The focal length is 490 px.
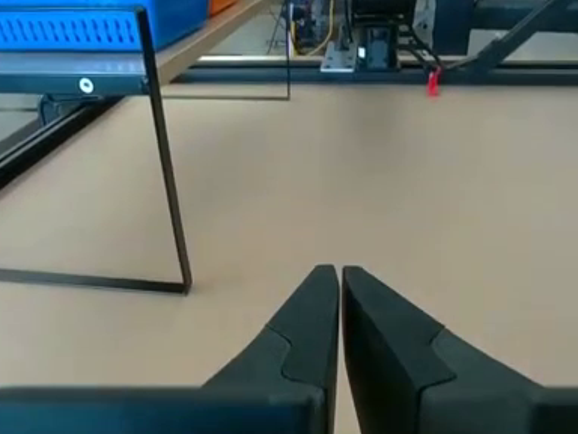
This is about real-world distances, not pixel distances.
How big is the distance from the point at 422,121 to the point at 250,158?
6.38 inches

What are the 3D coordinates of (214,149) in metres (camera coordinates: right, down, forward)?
(-0.062, -0.056, 0.408)

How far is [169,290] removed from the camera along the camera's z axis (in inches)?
10.98

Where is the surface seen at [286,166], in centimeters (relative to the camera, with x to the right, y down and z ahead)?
(-0.2, -4.0, 38.3)

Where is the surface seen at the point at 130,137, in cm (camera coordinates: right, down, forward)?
(-14.1, -7.0, 43.2)

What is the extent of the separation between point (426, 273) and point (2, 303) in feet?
0.796

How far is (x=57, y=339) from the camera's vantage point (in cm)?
25.5

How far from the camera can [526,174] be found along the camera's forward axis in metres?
0.359

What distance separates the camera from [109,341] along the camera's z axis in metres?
0.254

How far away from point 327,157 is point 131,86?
0.183m

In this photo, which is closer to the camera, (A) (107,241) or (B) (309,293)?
(B) (309,293)

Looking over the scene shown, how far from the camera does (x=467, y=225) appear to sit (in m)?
0.314

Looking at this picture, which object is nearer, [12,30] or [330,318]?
[330,318]

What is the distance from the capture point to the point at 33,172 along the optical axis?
1.287ft

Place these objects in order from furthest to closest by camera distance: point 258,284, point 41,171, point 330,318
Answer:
point 41,171 → point 258,284 → point 330,318

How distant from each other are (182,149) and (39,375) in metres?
0.221

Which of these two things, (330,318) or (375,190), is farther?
(375,190)

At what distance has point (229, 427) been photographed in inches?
1.39

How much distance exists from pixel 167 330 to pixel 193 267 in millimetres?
48

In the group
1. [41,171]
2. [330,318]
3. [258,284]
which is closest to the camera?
[330,318]

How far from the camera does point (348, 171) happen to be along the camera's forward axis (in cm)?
37.3

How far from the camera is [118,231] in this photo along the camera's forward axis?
0.326 metres

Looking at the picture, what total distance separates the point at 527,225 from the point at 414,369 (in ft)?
0.934
